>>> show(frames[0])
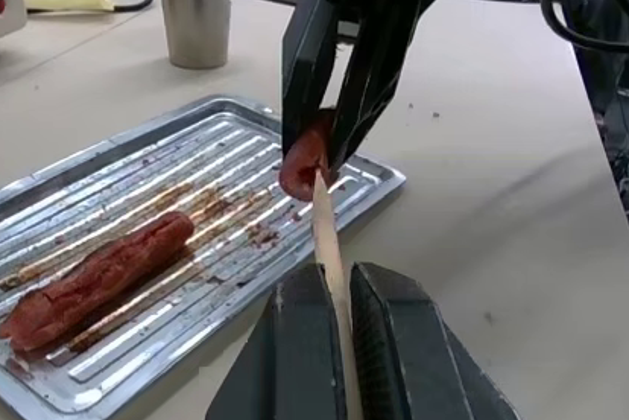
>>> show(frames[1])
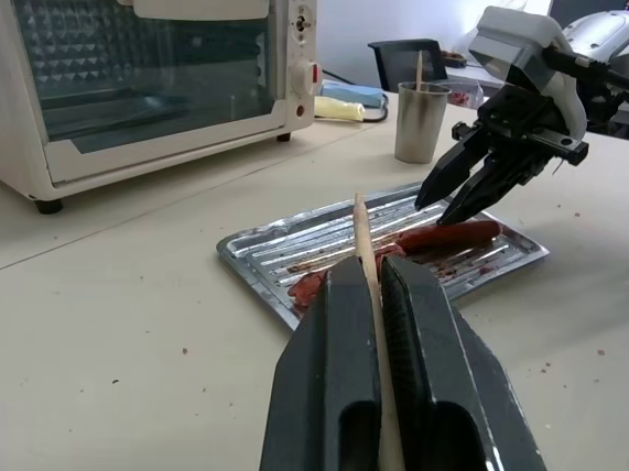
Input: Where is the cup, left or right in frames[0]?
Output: left
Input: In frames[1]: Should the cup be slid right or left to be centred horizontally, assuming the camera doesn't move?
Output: left
